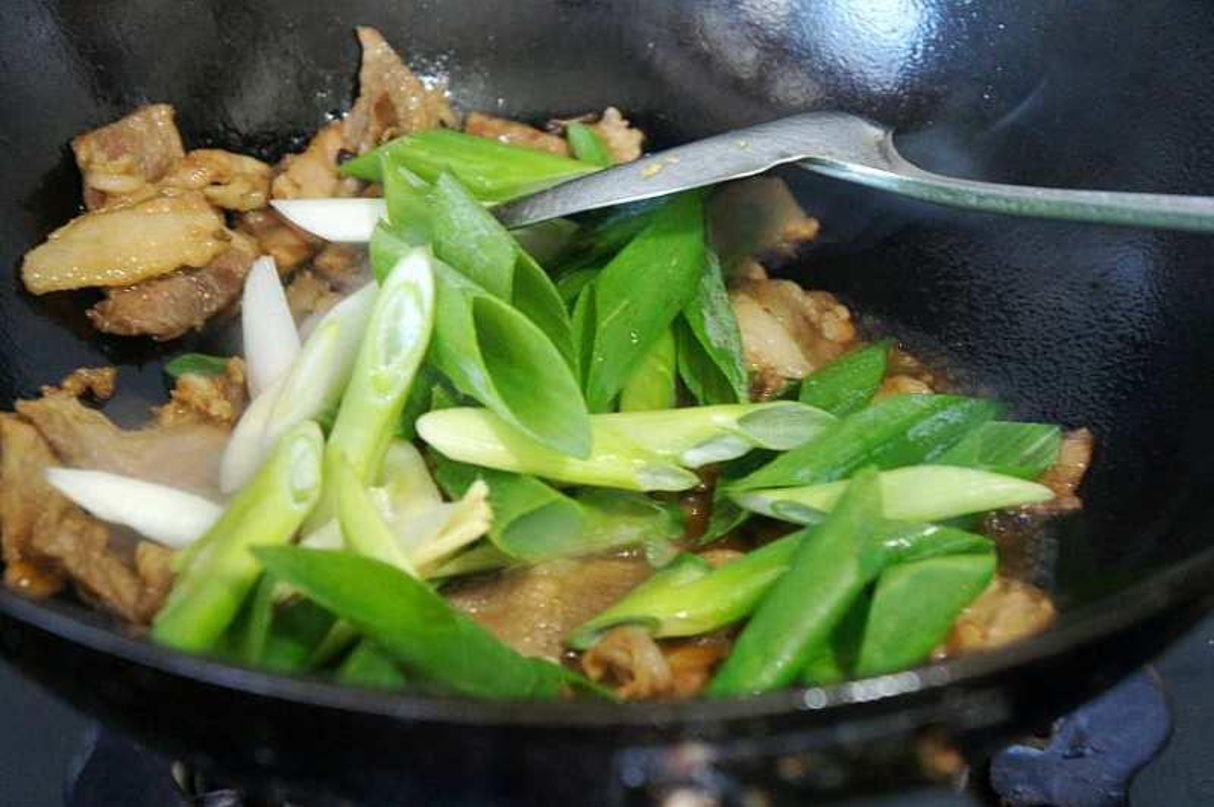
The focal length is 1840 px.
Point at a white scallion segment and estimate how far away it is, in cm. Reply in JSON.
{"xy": [909, 493], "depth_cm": 32.3}
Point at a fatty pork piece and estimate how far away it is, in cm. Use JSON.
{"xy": [547, 599], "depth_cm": 32.4}
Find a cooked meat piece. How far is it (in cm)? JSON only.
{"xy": [132, 446], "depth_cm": 34.4}
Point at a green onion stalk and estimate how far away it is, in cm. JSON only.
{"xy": [235, 537], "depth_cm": 29.8}
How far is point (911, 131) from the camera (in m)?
0.412
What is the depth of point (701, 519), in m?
0.348
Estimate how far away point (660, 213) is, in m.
0.371
